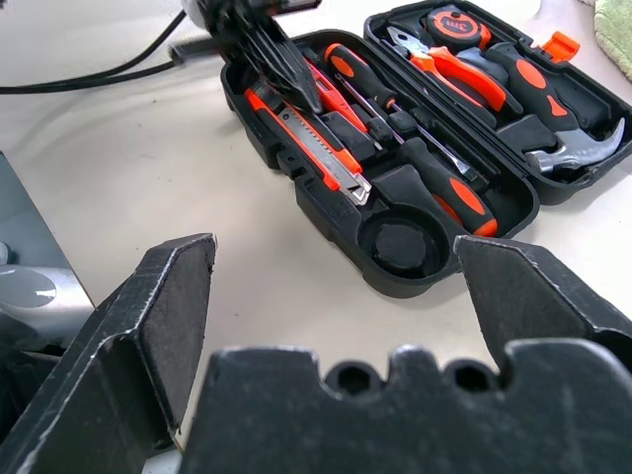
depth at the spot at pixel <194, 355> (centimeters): 8.0
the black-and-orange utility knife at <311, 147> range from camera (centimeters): 28.2
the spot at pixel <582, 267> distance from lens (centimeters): 25.7
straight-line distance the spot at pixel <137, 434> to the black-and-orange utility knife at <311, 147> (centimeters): 24.0
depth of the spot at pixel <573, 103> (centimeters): 33.0
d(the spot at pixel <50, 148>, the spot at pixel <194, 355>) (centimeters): 28.2
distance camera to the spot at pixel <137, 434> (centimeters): 6.3
